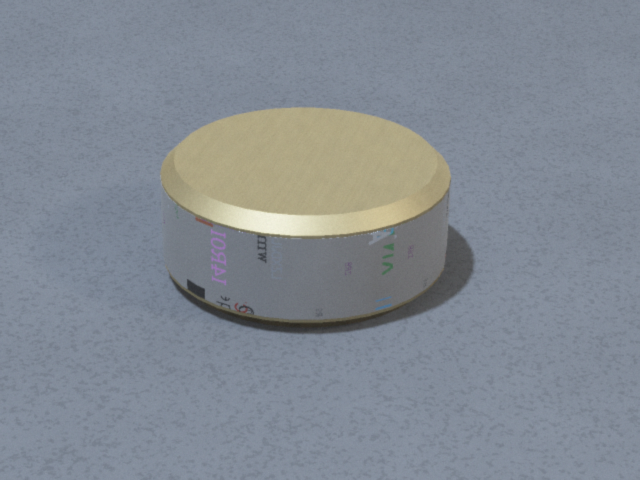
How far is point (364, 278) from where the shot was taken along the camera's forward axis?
0.385 m

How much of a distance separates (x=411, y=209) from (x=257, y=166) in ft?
0.159

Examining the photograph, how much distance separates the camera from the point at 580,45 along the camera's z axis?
0.607 meters

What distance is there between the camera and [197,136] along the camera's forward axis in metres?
0.424

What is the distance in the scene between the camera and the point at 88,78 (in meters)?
0.562

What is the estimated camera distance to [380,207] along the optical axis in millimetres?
383

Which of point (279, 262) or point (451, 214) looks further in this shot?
point (451, 214)

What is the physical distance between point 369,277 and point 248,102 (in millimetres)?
174

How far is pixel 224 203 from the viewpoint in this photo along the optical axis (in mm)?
383

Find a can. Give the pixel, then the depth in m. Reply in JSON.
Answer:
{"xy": [305, 216], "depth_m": 0.377}

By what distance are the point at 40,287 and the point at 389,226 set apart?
0.106 meters

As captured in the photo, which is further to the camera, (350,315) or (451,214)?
(451,214)

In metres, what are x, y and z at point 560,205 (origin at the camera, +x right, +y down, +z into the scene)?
(0.080, -0.011, 0.466)

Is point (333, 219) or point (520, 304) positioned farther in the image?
point (520, 304)

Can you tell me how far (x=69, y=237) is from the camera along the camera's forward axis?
0.440m

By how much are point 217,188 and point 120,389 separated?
0.209ft

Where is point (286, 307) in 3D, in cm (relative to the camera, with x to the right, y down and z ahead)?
(-0.9, 1.9, 38.6)

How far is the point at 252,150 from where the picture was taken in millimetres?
415
